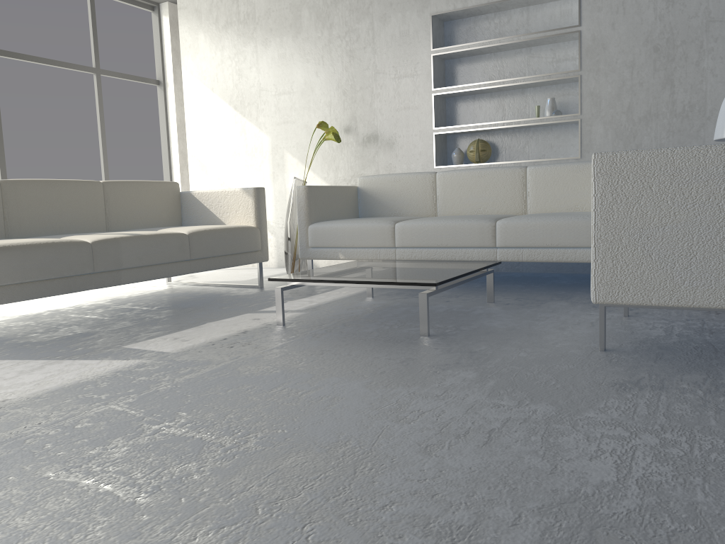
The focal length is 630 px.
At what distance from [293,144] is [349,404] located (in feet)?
11.4

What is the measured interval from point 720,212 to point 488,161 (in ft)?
8.61

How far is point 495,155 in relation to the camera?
418 centimetres

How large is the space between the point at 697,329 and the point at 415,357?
1.01 m

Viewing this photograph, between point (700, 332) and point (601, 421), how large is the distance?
1014 mm

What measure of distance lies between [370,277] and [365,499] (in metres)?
1.45

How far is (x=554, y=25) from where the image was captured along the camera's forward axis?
3910mm

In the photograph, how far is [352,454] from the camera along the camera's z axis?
120cm

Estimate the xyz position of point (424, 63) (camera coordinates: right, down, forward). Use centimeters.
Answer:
(41, -137, 413)

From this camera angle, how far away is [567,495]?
1.00 meters

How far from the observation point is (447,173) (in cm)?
389

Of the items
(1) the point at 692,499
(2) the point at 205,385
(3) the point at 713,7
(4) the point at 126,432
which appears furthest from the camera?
(3) the point at 713,7

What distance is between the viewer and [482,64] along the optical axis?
4.16m

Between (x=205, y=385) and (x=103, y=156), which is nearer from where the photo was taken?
(x=205, y=385)

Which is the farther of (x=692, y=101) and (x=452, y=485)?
(x=692, y=101)

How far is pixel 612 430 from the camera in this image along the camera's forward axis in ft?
4.17

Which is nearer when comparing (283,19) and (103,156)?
(283,19)

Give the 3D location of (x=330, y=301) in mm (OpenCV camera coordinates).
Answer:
(-159, 145, 3098)

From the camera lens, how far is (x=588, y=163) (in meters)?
3.48

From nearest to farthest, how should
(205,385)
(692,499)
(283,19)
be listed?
(692,499) → (205,385) → (283,19)

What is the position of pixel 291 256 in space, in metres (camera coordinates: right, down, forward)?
(-0.48, -0.10, 4.21)

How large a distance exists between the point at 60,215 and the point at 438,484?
9.13 feet

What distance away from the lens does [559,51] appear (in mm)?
3912
